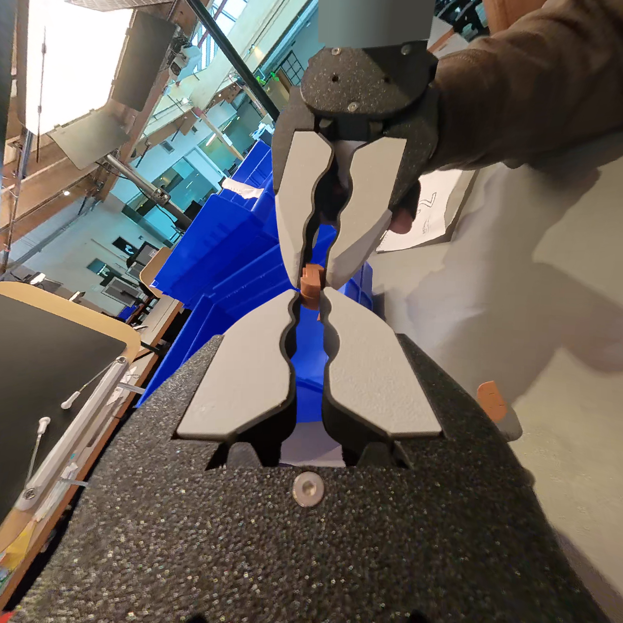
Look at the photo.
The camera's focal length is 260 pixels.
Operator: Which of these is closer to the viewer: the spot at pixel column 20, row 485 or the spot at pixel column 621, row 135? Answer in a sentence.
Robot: When the spot at pixel column 20, row 485 and the spot at pixel column 621, row 135 are compared by distance to the camera, the closer is the spot at pixel column 621, row 135.
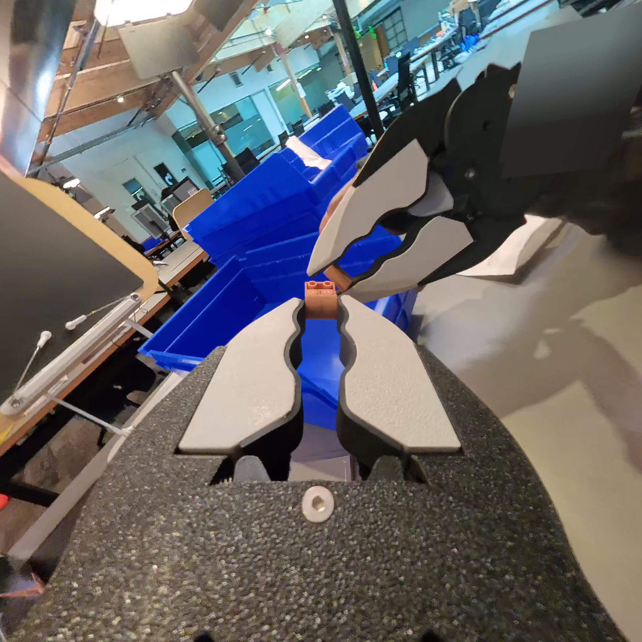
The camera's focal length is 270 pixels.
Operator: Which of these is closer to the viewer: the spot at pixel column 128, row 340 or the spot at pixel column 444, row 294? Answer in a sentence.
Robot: When the spot at pixel column 128, row 340 and the spot at pixel column 444, row 294 are compared by distance to the camera, the closer is the spot at pixel column 444, row 294.
